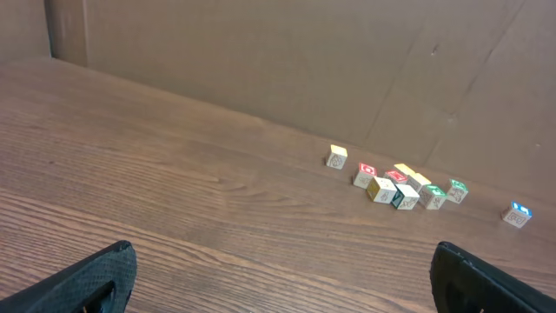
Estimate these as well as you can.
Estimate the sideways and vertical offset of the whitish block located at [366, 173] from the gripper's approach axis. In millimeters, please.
145 mm right, 159 mm down
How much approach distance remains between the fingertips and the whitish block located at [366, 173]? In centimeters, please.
around 34.0 cm
